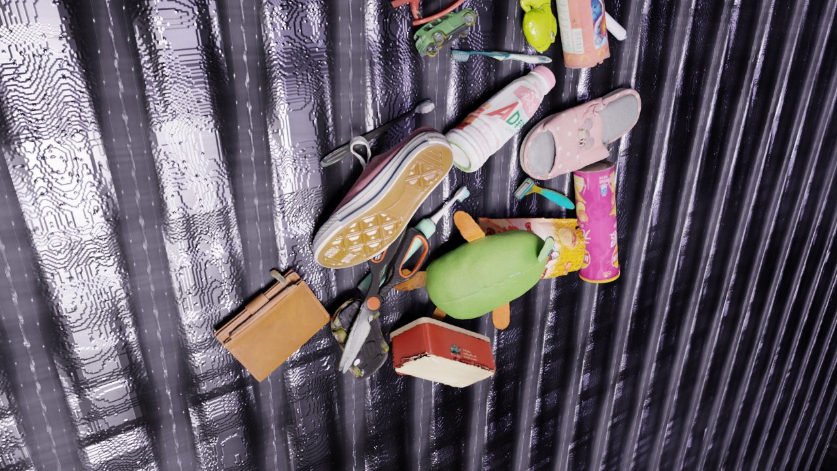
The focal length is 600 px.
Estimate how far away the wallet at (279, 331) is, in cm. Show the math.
Edge pixels: (234, 357), (308, 286)
True size across the line of sight ≈ 13.7 cm
Apparent size = sqrt((308 - 234)^2 + (357 - 286)^2) = 103 px
Depth = focal length * true size / apparent size = 600 * 13.7 / 103 = 79.8 cm
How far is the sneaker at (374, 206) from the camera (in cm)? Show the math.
Edge pixels: (437, 130), (331, 267)
True size across the line of sight ≈ 22.7 cm
Apparent size = sqrt((437 - 331)^2 + (267 - 130)^2) = 173 px
Depth = focal length * true size / apparent size = 600 * 22.7 / 173 = 78.7 cm
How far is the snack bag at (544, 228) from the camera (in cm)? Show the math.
Edge pixels: (485, 234), (583, 234)
True size across the line of sight ≈ 16.5 cm
Apparent size = 583 - 485 = 98 px
Depth = focal length * true size / apparent size = 600 * 16.5 / 98 = 101.0 cm
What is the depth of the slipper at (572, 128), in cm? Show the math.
Edge pixels: (519, 160), (639, 112)
True size across the line of sight ≈ 21.4 cm
Apparent size = sqrt((639 - 519)^2 + (160 - 112)^2) = 129 px
Depth = focal length * true size / apparent size = 600 * 21.4 / 129 = 99.5 cm
